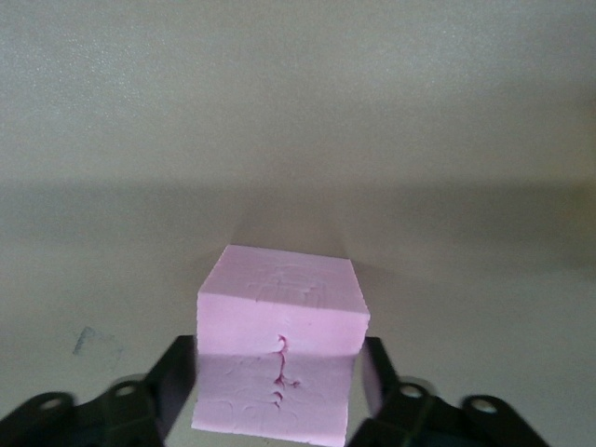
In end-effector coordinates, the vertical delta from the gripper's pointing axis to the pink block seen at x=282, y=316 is 1.4 in up.
